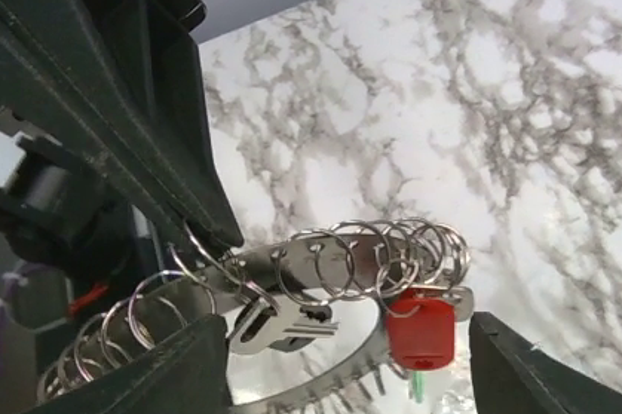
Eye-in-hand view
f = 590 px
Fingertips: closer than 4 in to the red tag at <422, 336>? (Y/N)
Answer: Y.
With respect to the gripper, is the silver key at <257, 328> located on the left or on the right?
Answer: left
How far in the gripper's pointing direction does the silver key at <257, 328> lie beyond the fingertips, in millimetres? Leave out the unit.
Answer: 10
